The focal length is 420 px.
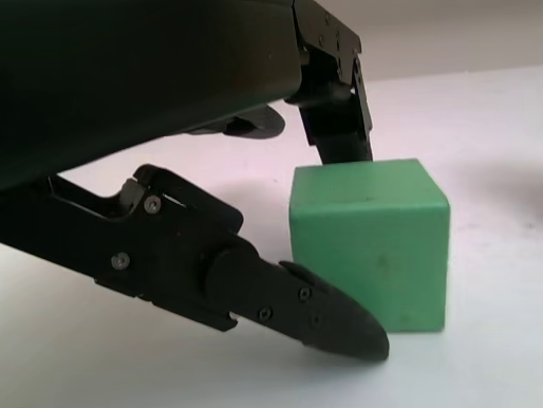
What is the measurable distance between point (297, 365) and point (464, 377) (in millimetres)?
47

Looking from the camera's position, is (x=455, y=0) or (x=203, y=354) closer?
(x=203, y=354)

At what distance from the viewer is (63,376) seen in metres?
0.13

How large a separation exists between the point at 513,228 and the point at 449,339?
0.08 meters

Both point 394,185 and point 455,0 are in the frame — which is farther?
point 455,0

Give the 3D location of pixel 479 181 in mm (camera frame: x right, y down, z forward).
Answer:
(114, -13, 229)

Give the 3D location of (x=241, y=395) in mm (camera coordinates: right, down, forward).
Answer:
(-9, 55, 120)

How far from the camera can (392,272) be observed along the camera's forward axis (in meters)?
0.12

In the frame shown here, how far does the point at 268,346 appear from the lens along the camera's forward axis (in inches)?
5.37

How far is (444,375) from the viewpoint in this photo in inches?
4.67

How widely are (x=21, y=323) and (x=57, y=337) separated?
2.1 centimetres

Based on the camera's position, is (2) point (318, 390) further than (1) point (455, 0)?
No

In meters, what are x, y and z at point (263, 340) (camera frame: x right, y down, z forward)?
(-0.003, 0.045, 0.139)

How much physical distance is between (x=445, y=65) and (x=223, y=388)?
584 millimetres

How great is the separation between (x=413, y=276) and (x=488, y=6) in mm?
571

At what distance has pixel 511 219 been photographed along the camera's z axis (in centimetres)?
18.9

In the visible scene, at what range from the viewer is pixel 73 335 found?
0.495 feet

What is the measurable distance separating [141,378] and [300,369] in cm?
4.9

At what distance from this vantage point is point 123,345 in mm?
144

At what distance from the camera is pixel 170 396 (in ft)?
0.40

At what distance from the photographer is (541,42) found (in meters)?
0.56
